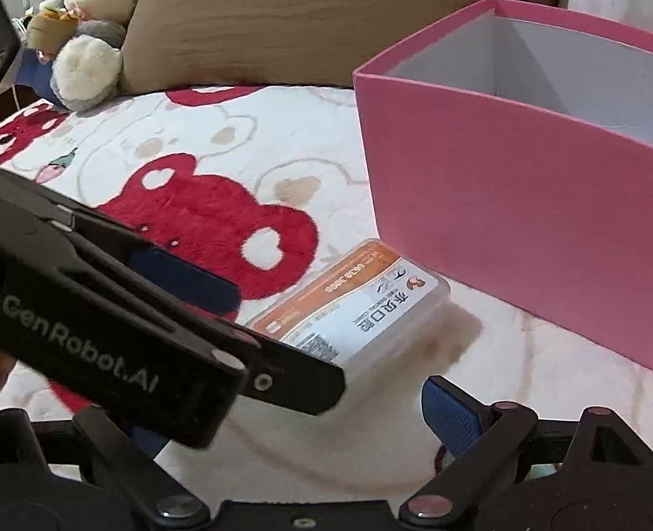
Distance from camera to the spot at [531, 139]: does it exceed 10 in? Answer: no
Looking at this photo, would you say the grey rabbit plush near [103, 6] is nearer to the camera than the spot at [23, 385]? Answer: no
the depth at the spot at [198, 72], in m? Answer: 0.511 m
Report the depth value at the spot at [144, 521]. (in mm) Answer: 52 mm
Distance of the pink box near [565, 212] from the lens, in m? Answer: 0.153 m
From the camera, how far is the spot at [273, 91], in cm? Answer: 45.5 cm
